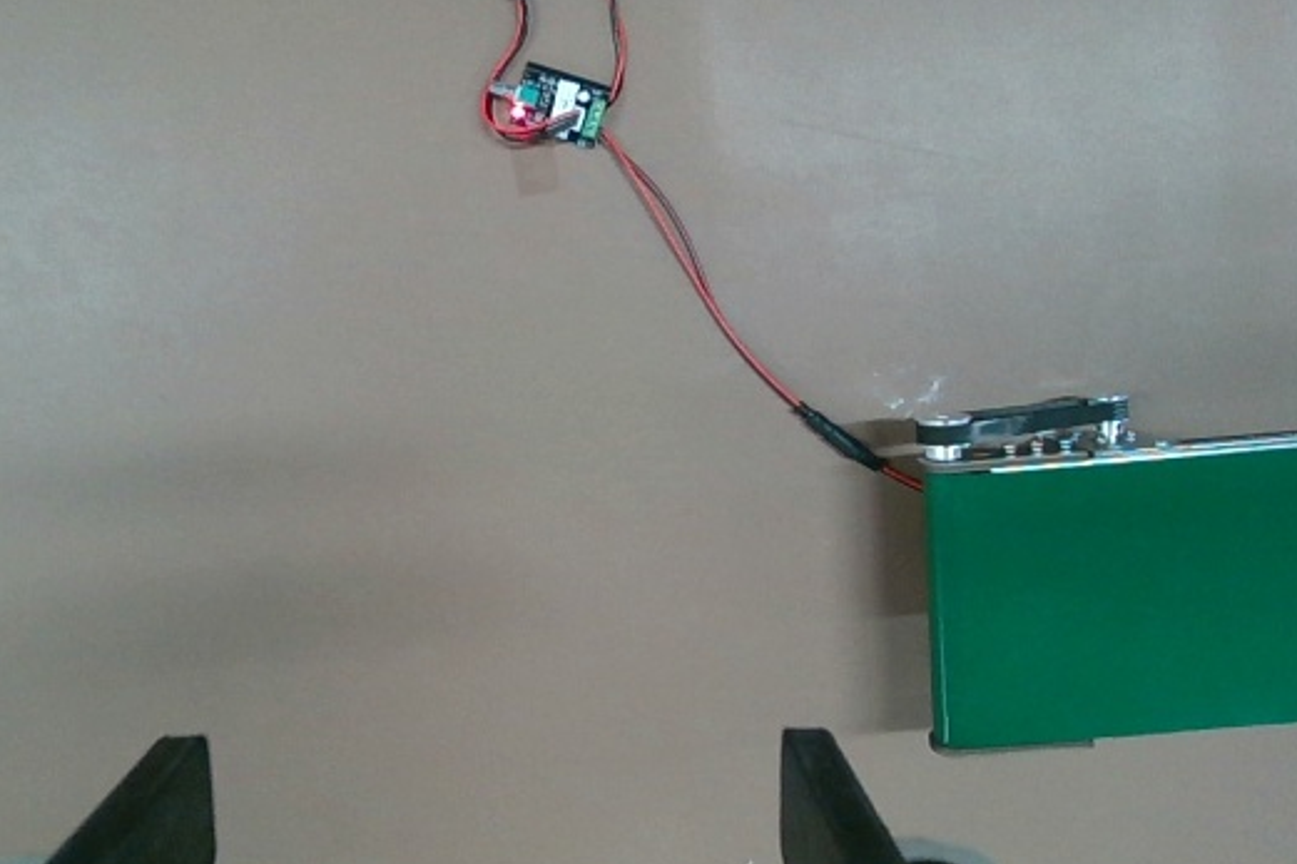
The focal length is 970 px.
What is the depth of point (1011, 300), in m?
0.546
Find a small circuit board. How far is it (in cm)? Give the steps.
Pixel: (551, 93)
Endpoints: (516, 90), (601, 119)
Apparent span = √((601 − 516)² + (119 − 90)²) = 90 px
Real span ≈ 4.9 cm
Distance = focal length × real span ÷ apparent span = 970 × 4.9 ÷ 90 = 52.8 cm
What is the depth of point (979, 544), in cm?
49.3
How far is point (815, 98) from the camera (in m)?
0.535
